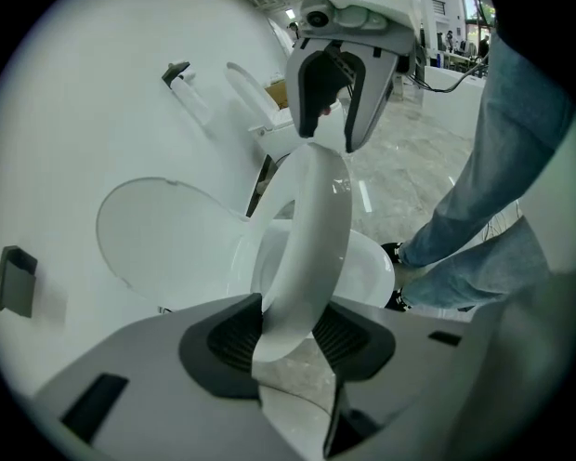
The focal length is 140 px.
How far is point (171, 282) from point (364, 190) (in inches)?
42.05

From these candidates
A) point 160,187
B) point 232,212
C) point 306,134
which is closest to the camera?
point 306,134

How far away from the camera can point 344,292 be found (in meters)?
0.368

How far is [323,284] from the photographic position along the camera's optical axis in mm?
70

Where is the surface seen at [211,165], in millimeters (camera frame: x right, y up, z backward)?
(-466, 395, -739)

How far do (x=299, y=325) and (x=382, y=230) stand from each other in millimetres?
814

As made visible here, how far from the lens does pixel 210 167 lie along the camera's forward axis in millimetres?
732

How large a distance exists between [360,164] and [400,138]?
21.29 inches

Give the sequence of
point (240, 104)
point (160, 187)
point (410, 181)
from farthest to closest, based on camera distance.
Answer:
1. point (240, 104)
2. point (410, 181)
3. point (160, 187)

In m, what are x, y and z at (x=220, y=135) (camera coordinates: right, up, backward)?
(-0.459, 0.654, -0.786)

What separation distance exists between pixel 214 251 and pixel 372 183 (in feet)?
3.263

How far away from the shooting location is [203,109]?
1.823 feet

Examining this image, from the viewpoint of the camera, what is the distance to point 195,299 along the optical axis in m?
0.329

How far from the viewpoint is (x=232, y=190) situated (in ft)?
2.988

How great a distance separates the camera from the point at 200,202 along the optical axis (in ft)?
1.264

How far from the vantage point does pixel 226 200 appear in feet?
2.804

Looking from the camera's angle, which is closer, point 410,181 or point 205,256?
point 205,256

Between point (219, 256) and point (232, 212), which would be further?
point (232, 212)

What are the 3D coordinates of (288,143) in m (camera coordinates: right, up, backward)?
(0.005, 0.628, -0.908)

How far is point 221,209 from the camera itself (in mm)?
446

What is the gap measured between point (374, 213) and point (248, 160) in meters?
1.026

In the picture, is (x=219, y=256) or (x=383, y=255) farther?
(x=219, y=256)

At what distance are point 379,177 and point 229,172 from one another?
1.046m
